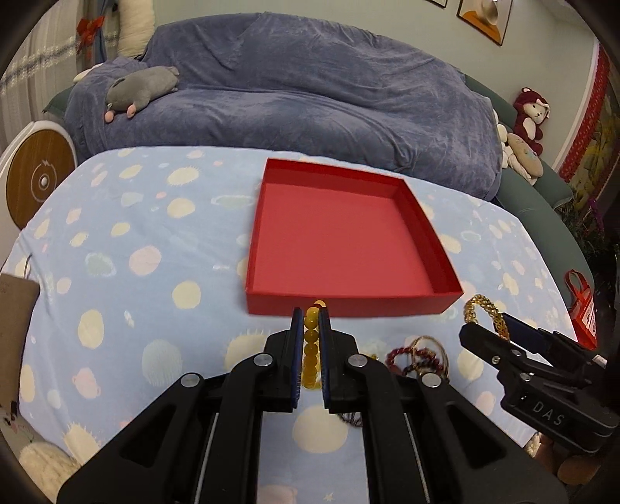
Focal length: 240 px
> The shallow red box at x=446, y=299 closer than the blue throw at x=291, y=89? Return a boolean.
true
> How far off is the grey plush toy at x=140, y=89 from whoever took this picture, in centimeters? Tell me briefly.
The grey plush toy at x=140, y=89 has a depth from the camera of 65.0 cm.
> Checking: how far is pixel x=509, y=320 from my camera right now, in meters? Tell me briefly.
The camera sees pixel x=509, y=320 at a depth of 0.143 m.
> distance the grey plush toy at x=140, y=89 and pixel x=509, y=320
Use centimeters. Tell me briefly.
The real-world distance between the grey plush toy at x=140, y=89 and pixel x=509, y=320 is approximately 128.9 cm.
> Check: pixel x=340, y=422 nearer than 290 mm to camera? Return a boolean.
true
